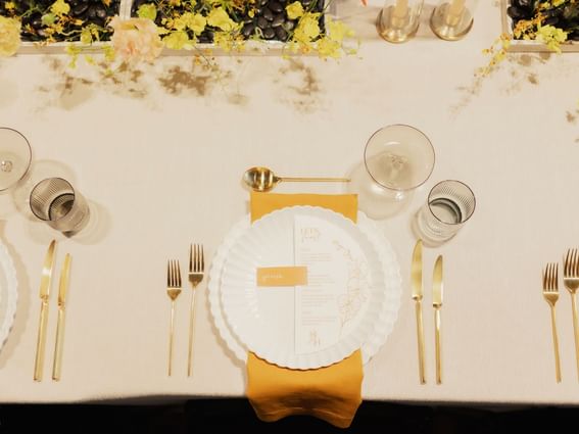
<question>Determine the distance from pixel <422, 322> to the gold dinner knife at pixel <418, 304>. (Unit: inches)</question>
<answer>1.1 inches</answer>
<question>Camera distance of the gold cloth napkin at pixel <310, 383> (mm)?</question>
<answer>1132 millimeters</answer>
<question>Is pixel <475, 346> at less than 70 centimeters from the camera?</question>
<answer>no</answer>
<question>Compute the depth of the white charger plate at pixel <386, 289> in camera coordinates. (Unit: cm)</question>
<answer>117.0 centimeters</answer>
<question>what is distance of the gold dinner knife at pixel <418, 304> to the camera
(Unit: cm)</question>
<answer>118.9 centimeters</answer>
